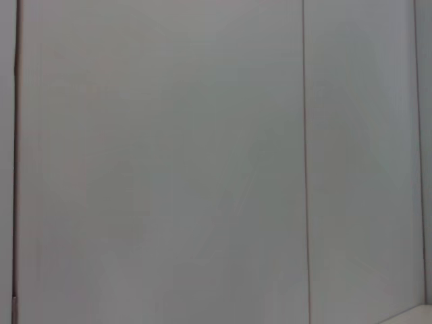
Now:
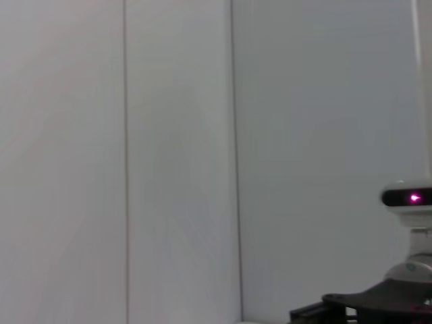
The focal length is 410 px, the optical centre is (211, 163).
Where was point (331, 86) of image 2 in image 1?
out of view
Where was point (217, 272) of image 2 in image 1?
[400, 250]
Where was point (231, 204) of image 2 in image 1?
[415, 178]
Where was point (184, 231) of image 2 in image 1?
[364, 203]
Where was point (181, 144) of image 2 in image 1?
[360, 109]
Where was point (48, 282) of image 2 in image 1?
[239, 241]
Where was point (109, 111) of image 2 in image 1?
[288, 77]
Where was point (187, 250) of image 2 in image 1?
[368, 224]
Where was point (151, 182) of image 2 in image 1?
[329, 150]
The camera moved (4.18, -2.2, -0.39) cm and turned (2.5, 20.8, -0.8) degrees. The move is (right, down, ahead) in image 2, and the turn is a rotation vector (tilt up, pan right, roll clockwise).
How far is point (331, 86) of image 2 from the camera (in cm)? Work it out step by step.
Match in image 1: out of view, so can't triangulate
Depth ≈ 87.4 cm
